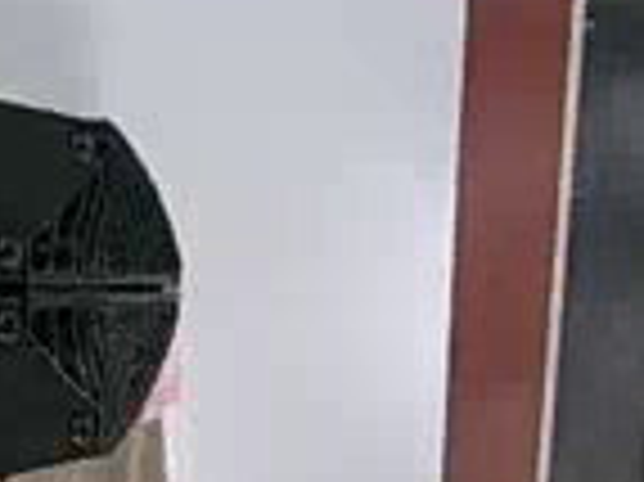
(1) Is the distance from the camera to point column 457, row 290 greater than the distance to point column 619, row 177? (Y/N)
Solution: N.
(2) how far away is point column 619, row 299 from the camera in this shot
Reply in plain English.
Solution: Measured from the camera, point column 619, row 299 is 3.69 m away.
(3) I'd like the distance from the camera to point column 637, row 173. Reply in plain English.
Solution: The camera is separated from point column 637, row 173 by 3.64 m.
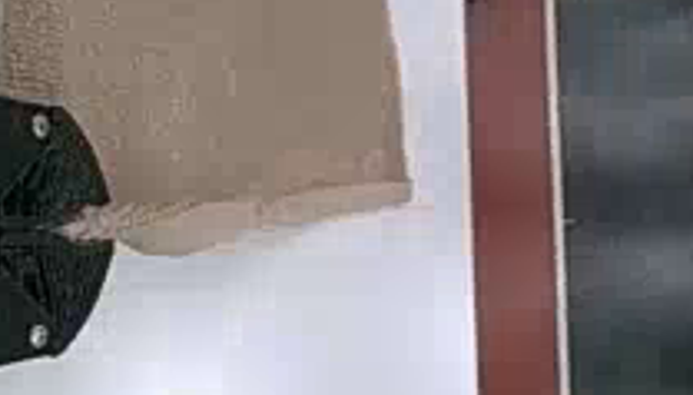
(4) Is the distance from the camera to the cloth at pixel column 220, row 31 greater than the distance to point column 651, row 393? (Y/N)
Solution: N.
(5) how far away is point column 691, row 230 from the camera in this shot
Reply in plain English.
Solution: Measured from the camera, point column 691, row 230 is 5.11 m away.
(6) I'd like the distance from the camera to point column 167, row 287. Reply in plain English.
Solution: The camera is separated from point column 167, row 287 by 0.31 m.
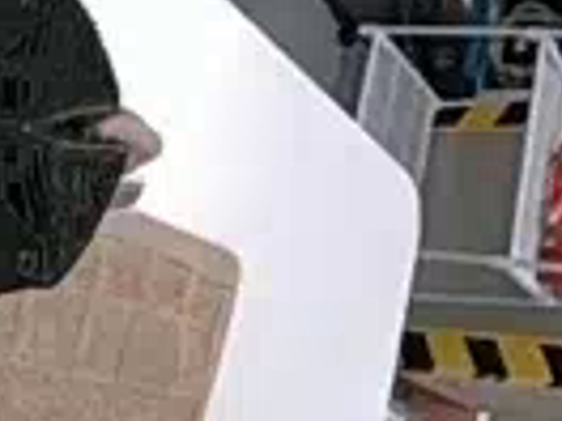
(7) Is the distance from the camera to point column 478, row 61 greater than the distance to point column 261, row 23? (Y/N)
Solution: Y.
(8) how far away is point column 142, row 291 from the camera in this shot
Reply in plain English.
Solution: Measured from the camera, point column 142, row 291 is 0.40 m away.
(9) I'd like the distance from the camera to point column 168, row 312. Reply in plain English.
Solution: The camera is separated from point column 168, row 312 by 0.41 m.
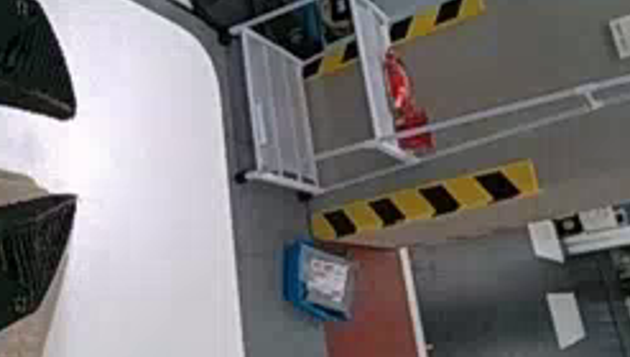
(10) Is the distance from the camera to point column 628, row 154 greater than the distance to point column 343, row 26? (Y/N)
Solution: N.
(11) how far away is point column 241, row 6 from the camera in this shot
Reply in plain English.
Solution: Measured from the camera, point column 241, row 6 is 1.99 m away.
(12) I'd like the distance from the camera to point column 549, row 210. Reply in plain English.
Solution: The camera is separated from point column 549, row 210 by 2.18 m.
